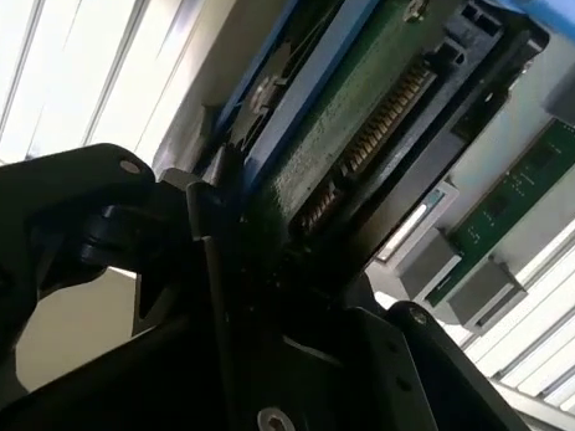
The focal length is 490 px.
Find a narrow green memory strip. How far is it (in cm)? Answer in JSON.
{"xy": [561, 144], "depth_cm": 22.1}
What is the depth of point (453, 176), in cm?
24.4
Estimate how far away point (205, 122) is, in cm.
23.1
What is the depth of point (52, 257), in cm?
9.1
